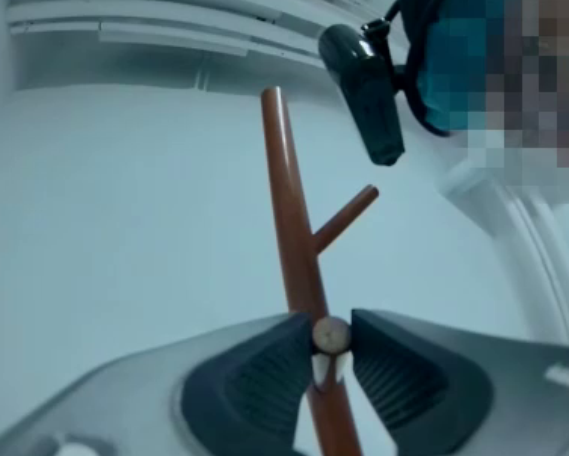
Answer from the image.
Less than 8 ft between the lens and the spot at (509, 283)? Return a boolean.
True
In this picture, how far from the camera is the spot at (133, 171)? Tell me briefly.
The spot at (133, 171) sits about 2.6 ft away.
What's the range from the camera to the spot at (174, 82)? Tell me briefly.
The spot at (174, 82) sits about 3.4 ft away.
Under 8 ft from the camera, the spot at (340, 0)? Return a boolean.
True
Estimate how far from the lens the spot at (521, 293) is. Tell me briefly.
Its depth is about 4.1 ft.
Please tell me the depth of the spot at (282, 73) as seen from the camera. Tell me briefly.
It's roughly 4.6 ft from the lens.
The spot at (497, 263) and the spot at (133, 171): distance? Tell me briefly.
It's about 7.8 ft.
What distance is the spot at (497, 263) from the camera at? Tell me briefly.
4.4 ft.
